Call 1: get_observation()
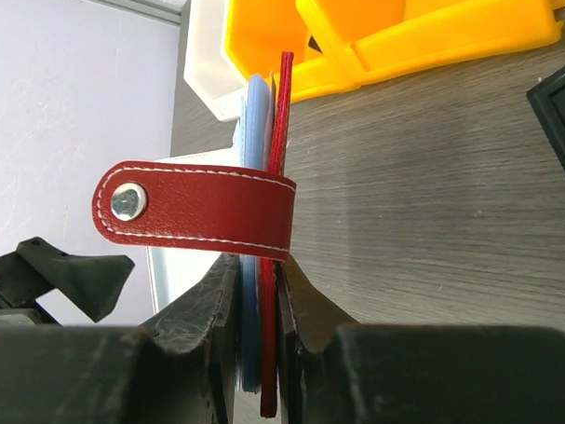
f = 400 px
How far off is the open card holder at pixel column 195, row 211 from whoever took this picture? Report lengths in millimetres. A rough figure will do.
I'd estimate 97 millimeters.
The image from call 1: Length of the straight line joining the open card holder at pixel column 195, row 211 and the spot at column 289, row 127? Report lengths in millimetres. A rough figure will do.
Around 313 millimeters.
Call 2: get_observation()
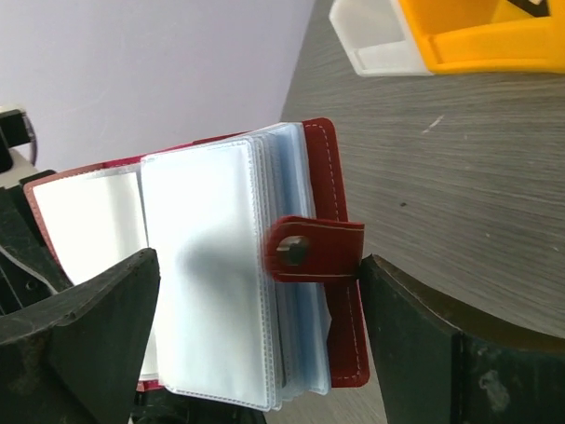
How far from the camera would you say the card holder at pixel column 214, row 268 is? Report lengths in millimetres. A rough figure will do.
Looks like 145 millimeters.
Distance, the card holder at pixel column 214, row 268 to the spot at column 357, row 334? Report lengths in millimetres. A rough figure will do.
Approximately 55 millimeters.
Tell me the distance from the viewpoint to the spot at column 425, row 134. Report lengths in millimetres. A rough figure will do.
Close to 339 millimeters.
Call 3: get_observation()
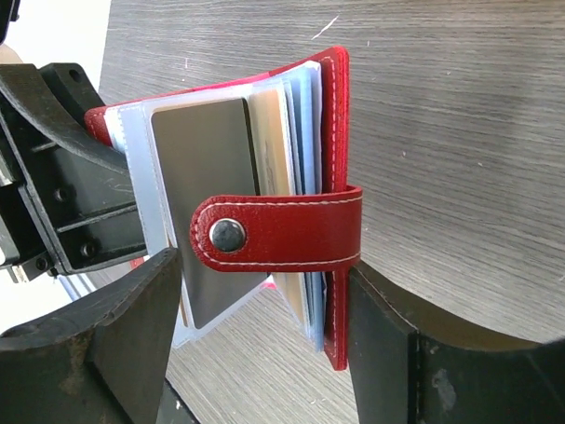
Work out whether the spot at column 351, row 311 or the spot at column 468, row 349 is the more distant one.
The spot at column 351, row 311 is the more distant one.
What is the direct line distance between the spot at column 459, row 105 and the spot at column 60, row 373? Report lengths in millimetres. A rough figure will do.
~224 millimeters
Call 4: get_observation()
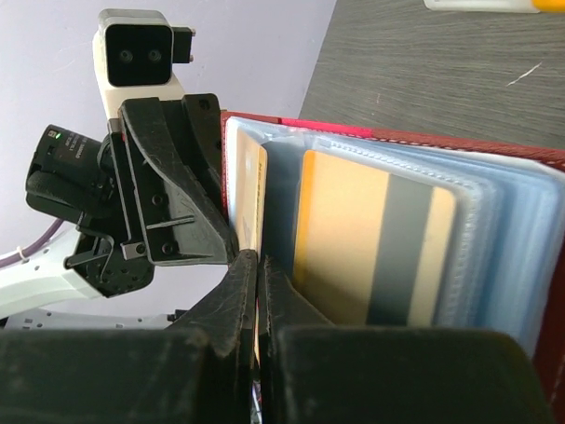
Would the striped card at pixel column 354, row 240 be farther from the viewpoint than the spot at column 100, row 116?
no
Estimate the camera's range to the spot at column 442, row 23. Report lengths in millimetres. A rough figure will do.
Somewhere near 372 millimeters.
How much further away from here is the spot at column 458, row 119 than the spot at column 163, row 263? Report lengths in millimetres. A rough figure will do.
Close to 96 millimeters.
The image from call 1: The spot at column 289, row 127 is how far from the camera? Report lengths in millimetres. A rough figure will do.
It's about 397 millimeters away.
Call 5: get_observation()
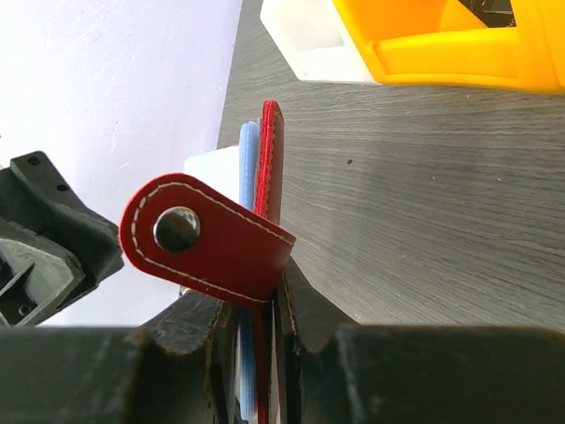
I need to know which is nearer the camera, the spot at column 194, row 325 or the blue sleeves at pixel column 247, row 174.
Going with the spot at column 194, row 325.
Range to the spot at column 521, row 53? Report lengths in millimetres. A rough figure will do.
157 millimeters, roughly.
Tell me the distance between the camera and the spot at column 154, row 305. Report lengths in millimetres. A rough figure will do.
Looks like 810 millimeters.
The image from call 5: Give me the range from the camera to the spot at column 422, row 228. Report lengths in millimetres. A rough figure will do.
It's 252 millimeters away.
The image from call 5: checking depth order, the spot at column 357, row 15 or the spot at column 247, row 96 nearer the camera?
The spot at column 357, row 15 is nearer.
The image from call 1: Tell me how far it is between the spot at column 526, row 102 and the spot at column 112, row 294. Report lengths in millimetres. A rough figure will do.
About 316 millimeters apart.
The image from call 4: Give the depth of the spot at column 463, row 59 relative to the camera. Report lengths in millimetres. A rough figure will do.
The depth is 337 millimeters.
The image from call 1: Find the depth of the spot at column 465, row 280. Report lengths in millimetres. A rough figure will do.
226 millimeters or so.
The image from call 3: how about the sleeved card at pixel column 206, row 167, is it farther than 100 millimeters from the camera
yes
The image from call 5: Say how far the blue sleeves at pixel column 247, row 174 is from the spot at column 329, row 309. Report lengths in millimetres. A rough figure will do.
roughly 52 millimeters
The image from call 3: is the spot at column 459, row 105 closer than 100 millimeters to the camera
no
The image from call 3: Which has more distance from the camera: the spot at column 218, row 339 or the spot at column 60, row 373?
The spot at column 218, row 339 is further away.
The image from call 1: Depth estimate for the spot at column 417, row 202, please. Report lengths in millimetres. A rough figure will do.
Roughly 259 millimeters from the viewpoint.
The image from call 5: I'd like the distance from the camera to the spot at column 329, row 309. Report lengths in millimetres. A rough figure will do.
Close to 89 millimeters.
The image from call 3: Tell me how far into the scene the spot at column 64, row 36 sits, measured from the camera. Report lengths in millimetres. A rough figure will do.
Roughly 593 millimeters.
